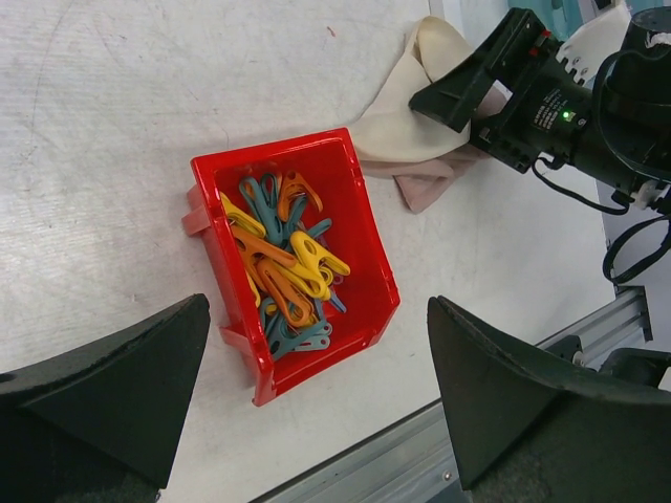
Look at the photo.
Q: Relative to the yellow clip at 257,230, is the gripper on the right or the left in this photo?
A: right
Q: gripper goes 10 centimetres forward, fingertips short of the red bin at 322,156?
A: Yes.
